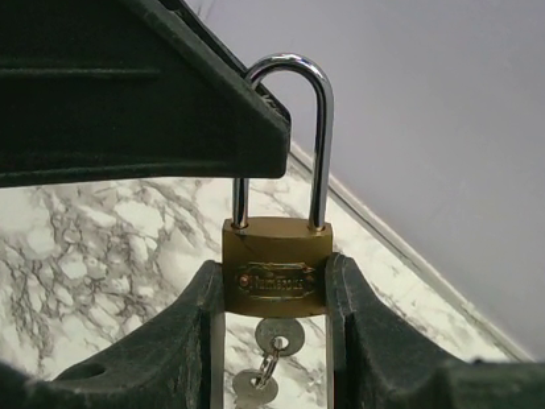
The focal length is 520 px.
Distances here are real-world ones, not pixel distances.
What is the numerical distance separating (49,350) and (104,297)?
6.8 cm

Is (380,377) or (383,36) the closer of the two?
(380,377)

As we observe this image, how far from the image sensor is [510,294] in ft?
2.04

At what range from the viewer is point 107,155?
0.12 m

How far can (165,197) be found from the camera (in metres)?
0.60

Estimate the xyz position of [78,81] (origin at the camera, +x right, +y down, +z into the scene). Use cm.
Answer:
(-4.2, -2.7, 11.6)

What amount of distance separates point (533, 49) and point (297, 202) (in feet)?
1.07

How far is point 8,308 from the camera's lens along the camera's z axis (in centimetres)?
44.4

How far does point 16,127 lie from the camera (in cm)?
11.9

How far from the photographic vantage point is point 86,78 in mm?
116

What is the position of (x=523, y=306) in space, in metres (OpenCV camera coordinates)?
(0.306, 0.125, 0.614)

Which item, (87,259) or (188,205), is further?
(188,205)

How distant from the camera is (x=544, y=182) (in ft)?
1.82

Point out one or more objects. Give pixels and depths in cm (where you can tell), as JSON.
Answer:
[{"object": "key", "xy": [279, 339], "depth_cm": 15.1}, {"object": "silver shackle", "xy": [321, 133]}, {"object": "brass padlock", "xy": [276, 267], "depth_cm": 14.2}]

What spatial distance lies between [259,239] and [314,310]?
0.082ft

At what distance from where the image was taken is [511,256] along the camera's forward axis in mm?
606

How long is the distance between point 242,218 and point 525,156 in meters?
0.51

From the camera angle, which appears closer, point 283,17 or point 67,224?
point 67,224
